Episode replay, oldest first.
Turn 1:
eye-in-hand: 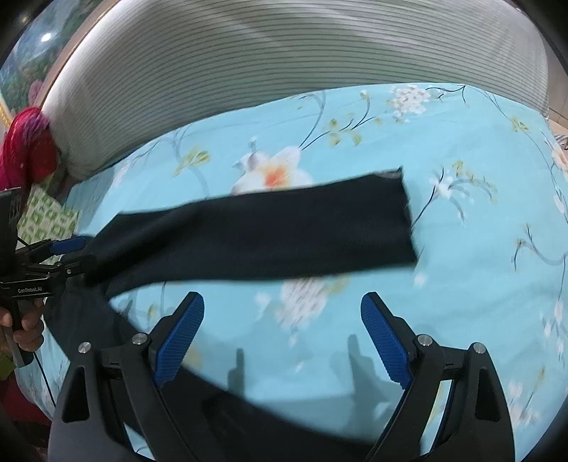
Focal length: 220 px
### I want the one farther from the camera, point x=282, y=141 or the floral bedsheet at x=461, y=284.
point x=282, y=141

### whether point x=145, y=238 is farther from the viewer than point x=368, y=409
yes

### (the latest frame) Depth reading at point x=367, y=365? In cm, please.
14.6

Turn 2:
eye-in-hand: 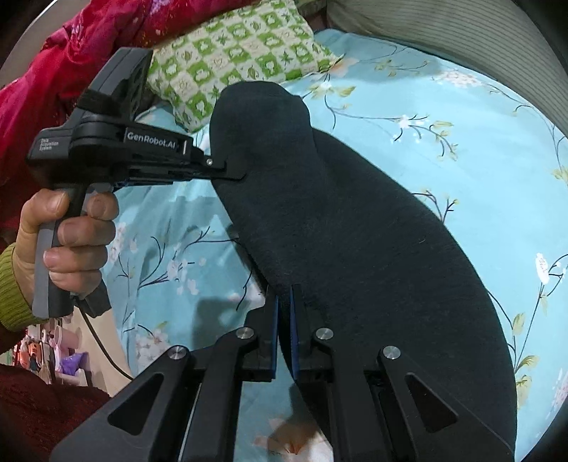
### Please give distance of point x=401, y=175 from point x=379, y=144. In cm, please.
5.1

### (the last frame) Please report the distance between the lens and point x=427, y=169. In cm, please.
19.0

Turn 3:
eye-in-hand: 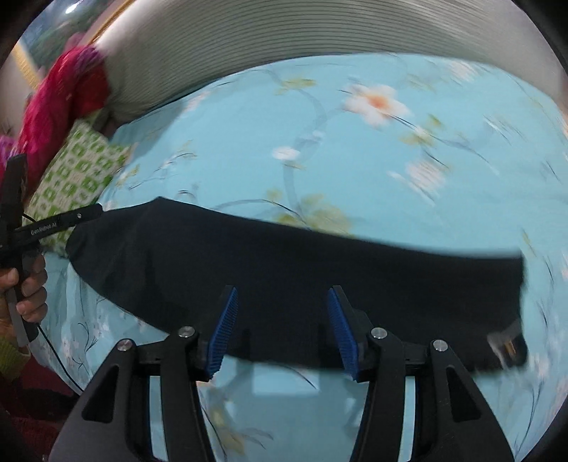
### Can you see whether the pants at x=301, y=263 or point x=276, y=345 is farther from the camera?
pants at x=301, y=263

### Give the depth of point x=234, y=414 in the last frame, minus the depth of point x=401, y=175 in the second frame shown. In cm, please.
-4.9

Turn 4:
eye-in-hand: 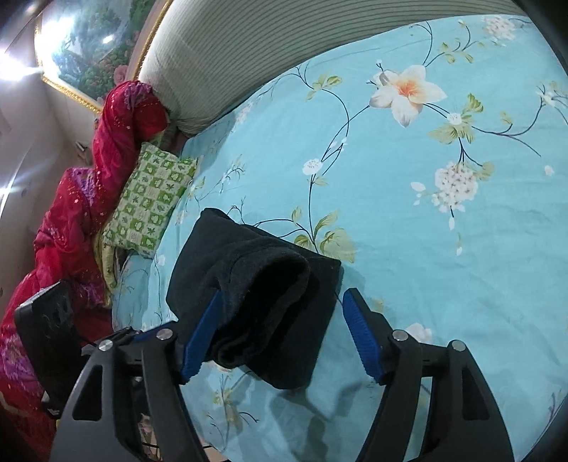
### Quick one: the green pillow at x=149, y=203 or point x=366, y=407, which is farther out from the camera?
green pillow at x=149, y=203

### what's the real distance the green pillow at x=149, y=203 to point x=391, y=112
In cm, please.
64.8

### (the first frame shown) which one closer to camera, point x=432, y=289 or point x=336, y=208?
point x=432, y=289

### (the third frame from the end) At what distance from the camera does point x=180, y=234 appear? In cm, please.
23.8

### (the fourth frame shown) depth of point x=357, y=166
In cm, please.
23.5

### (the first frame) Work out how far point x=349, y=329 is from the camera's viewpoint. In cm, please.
16.9

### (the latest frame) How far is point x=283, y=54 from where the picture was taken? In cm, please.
34.4

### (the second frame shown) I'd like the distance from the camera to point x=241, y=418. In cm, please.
13.1

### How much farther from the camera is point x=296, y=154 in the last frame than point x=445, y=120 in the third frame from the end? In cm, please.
11.9

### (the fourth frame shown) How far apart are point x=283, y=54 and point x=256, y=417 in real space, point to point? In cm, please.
60.5

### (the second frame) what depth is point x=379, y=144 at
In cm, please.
22.2

